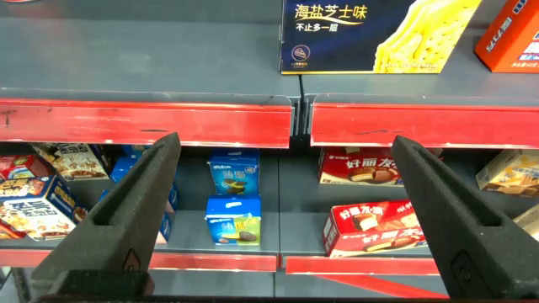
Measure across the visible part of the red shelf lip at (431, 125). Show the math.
Physical size ≈ 19.4 cm
Edge pixels: (312, 125), (525, 125)
Apparent size = 525 - 312 = 213 px
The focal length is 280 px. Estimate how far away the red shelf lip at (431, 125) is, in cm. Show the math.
Distance from the camera = focal length × physical size / apparent size = 280 × 19.4 / 213 = 25.5 cm
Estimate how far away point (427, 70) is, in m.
0.266
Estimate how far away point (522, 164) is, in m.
0.580
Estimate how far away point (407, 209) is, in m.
0.504
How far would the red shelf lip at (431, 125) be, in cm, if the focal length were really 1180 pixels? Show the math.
Distance from the camera = focal length × physical size / apparent size = 1180 × 19.4 / 213 = 107.5 cm
